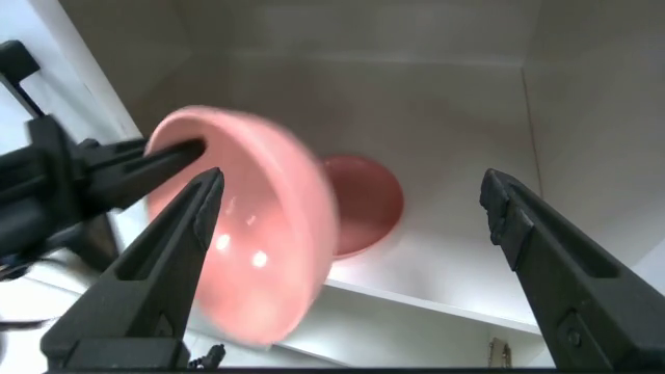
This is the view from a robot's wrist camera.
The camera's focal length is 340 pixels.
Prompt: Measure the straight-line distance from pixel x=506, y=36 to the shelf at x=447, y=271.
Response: ~42.8 cm

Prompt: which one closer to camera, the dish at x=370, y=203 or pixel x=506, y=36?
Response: The dish at x=370, y=203

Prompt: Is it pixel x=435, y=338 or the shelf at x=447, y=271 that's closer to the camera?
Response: The shelf at x=447, y=271

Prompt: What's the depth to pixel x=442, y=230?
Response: ~38.1 cm

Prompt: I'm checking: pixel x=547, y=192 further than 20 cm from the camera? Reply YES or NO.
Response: YES

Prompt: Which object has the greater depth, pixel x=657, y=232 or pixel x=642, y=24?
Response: Pixel x=642, y=24

